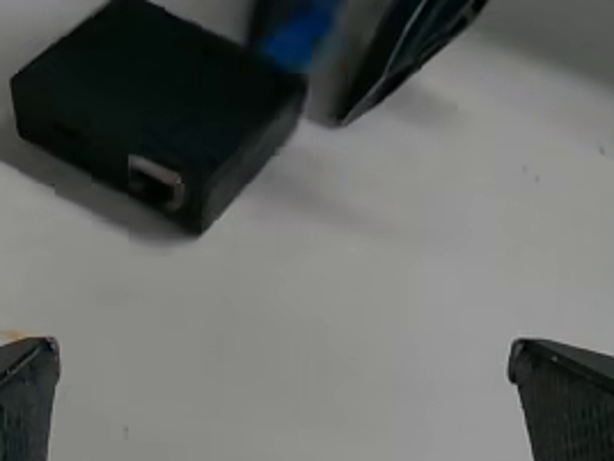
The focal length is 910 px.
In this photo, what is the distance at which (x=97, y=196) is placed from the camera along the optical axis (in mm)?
205

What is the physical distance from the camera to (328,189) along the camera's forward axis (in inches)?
8.47

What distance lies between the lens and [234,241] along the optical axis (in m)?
0.20

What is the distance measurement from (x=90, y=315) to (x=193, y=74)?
6.3cm

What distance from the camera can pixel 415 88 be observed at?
240 millimetres

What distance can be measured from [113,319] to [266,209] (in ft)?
0.15

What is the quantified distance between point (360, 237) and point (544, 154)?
5.6cm

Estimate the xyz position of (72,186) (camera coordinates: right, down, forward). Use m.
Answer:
(-0.054, -0.010, 0.205)

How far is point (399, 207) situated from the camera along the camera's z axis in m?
0.21

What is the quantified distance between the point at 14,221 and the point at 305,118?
0.251ft

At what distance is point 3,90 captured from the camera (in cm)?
22.0

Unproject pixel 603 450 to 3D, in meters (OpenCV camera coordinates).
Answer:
(0.027, 0.020, 0.085)

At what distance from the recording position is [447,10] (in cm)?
22.2

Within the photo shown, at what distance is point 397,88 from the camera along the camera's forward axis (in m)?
0.23

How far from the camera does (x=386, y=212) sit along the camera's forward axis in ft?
0.70

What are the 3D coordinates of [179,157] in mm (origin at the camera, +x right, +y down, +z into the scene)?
(-28, -16, 195)
